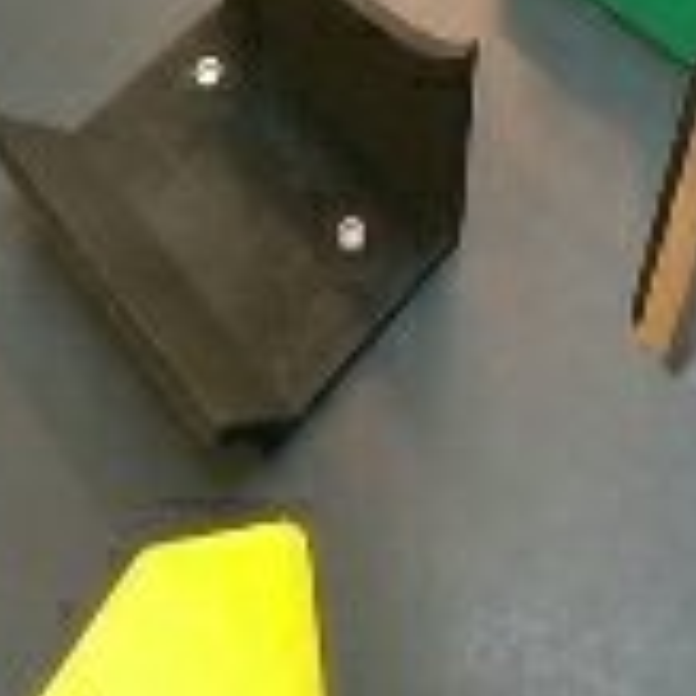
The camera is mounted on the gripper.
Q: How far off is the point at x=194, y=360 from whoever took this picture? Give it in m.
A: 0.296
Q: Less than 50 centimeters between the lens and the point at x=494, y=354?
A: Yes
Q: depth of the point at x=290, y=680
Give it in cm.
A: 18.8
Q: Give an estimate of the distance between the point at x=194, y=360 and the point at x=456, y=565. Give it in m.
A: 0.090
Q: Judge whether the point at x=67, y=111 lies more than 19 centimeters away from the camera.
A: Yes
